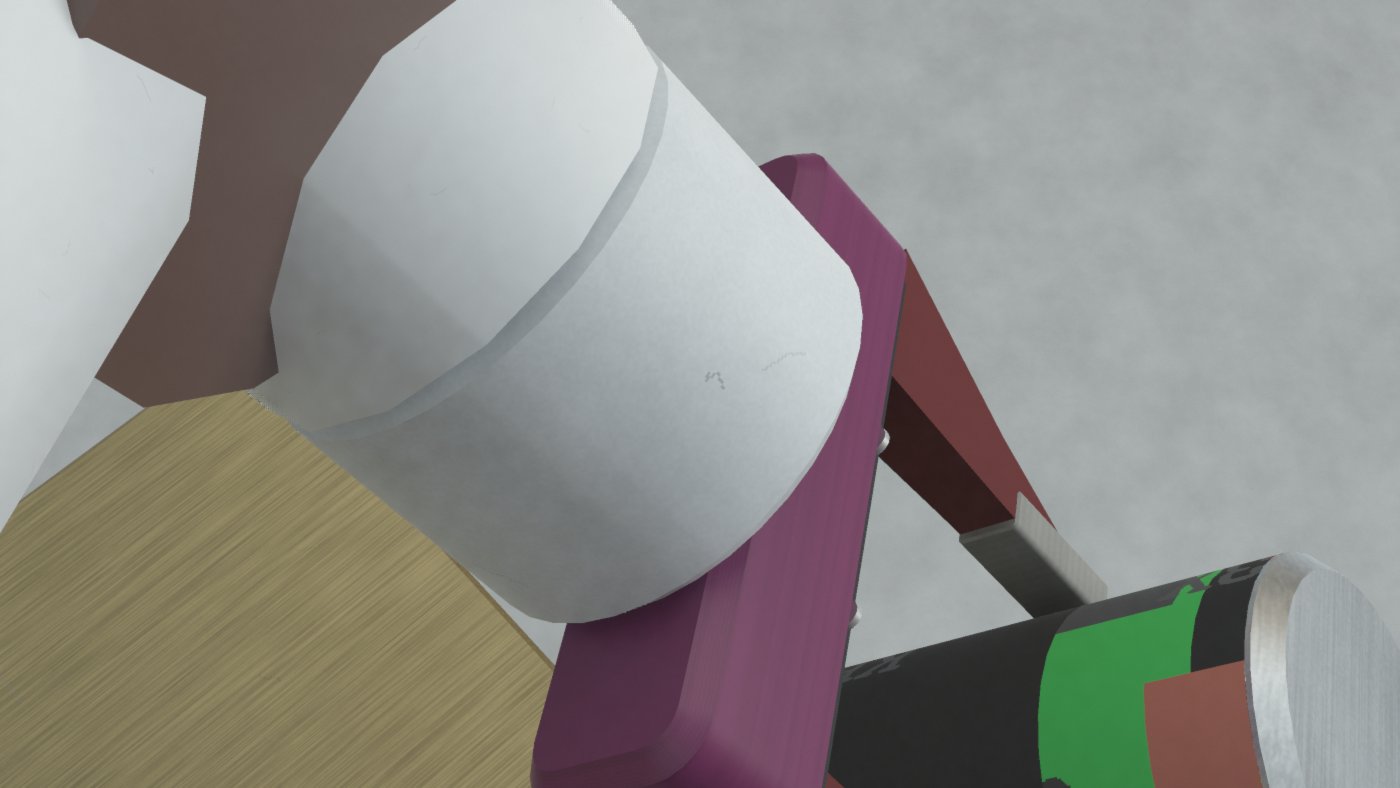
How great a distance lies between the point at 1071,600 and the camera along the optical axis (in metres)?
0.372

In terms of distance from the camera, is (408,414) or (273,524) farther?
(273,524)

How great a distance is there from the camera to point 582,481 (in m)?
0.253

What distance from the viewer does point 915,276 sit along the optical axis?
1.160ft

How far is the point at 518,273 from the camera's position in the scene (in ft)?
0.778

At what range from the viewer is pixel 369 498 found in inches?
23.93

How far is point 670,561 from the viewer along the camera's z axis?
0.263 meters

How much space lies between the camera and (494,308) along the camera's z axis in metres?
0.237

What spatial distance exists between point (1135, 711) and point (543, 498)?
0.385ft

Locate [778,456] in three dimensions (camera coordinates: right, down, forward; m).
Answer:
(0.010, 0.008, 0.262)

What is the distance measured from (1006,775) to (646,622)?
89 millimetres

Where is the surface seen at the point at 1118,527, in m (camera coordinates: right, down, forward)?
(0.302, 0.096, 1.421)

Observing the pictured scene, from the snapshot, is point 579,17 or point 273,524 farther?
point 273,524

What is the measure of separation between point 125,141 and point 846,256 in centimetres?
15.6

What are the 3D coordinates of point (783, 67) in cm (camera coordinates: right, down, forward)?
(6.8, -26.5, 159.5)

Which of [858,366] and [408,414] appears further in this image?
[858,366]

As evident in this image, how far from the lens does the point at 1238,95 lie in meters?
1.584

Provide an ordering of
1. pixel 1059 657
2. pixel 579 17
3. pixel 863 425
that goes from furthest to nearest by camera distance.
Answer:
pixel 1059 657, pixel 863 425, pixel 579 17

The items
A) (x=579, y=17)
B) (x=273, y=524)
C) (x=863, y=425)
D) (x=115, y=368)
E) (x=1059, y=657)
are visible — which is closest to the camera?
(x=115, y=368)

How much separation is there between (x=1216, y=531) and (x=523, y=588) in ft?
3.988

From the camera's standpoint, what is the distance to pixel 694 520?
0.854 feet

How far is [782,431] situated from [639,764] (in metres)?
0.047
